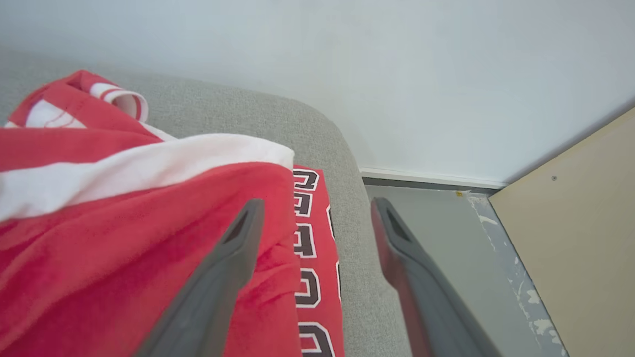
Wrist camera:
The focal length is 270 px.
what's the real distance pixel (401,34) to pixel (388,258)
Round it.
42cm
Give me the range from the camera to pixel (163,99). Round it.
26cm
Verify: pixel (380,67) has smaller depth from the camera than pixel (309,298).
No
From the camera's viewpoint, is pixel (388,258) closer in than pixel (400,61)?
Yes
How far from the camera would you say pixel (401,34) is? Round it.
41cm
quick q: pixel (316,328) under 7cm from the cam?
No
